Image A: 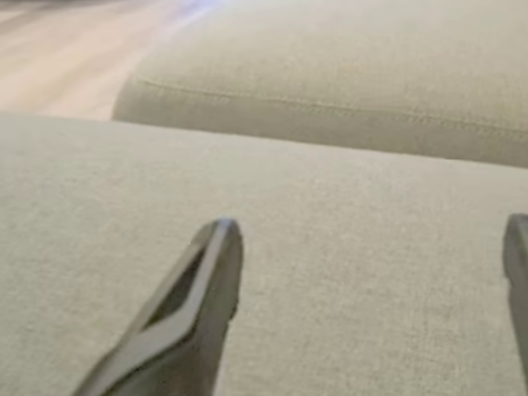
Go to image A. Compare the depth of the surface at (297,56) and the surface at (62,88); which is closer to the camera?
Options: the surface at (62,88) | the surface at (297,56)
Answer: the surface at (297,56)
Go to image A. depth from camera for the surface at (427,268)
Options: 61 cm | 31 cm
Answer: 31 cm
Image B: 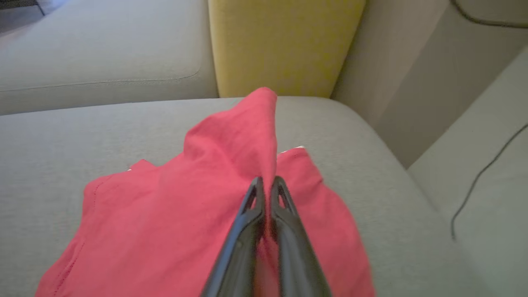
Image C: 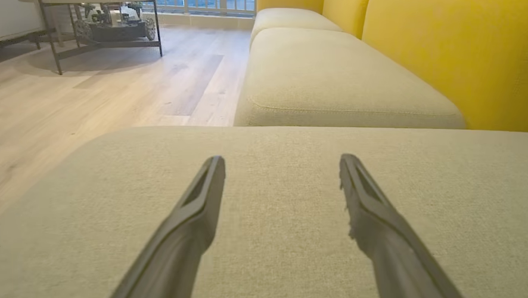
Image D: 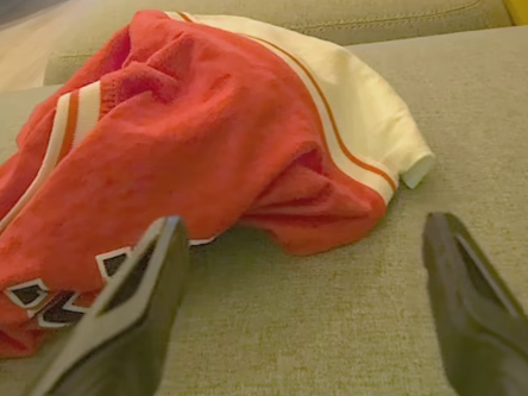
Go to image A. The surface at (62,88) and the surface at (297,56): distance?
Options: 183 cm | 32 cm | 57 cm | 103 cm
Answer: 103 cm
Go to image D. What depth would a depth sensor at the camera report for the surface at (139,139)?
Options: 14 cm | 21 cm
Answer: 21 cm
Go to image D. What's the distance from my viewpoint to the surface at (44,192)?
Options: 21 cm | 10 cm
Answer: 21 cm
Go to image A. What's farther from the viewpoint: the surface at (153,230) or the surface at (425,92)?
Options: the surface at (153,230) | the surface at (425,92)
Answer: the surface at (425,92)
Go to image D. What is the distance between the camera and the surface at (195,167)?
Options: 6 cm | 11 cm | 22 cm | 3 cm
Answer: 22 cm
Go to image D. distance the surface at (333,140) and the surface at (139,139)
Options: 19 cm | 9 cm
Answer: 9 cm
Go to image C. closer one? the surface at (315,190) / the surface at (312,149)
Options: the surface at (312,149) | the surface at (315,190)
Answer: the surface at (315,190)
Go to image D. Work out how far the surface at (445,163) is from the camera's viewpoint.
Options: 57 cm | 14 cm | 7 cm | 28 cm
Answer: 28 cm
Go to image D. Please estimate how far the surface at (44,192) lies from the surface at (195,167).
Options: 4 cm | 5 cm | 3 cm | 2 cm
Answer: 5 cm
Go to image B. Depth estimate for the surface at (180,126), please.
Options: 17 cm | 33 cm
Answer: 33 cm
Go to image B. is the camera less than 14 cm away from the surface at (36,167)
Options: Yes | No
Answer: No
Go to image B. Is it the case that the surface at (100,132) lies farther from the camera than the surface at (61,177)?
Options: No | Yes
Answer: Yes
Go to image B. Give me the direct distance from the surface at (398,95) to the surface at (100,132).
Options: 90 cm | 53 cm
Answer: 53 cm
